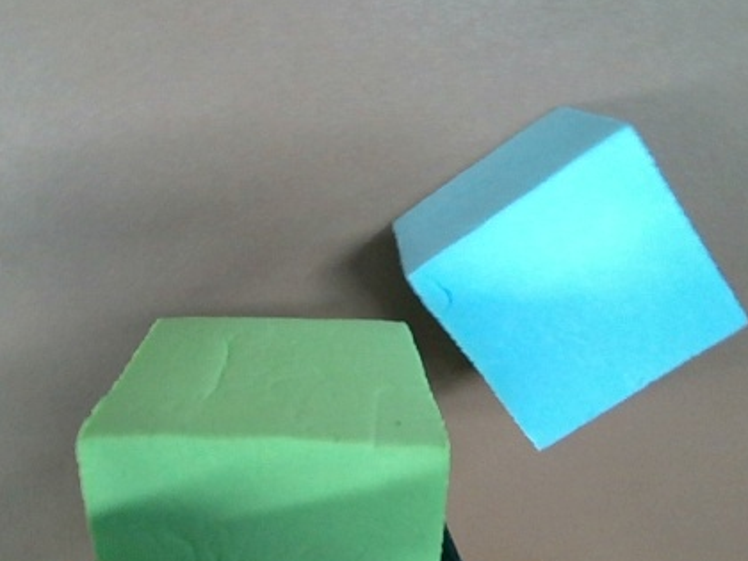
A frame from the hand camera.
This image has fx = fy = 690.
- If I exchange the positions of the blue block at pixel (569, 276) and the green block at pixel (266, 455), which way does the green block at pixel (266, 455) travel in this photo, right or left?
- Right.
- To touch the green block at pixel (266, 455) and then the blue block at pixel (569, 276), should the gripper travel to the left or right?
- Right.
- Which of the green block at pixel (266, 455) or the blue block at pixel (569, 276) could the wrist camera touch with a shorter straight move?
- The green block.
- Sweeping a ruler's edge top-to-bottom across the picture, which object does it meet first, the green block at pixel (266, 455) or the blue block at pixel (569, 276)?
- The blue block.
